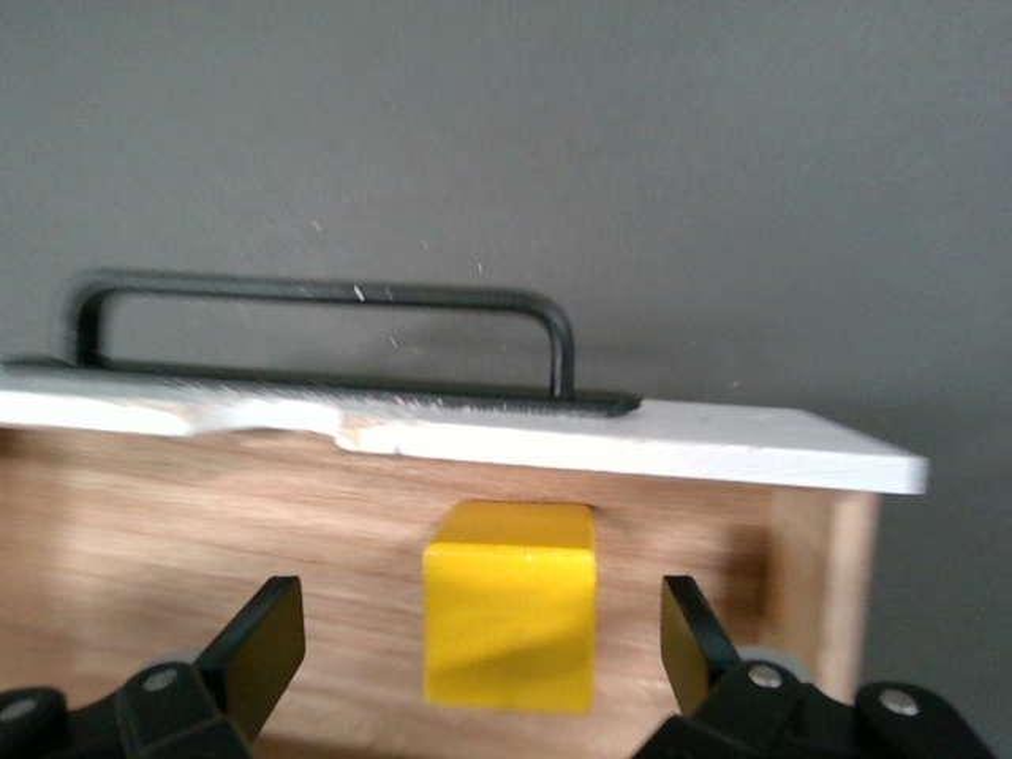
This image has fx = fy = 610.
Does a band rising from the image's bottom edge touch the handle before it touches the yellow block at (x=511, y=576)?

No.

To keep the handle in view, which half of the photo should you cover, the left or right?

Right.

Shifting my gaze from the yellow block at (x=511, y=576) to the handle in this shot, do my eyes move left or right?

Left.

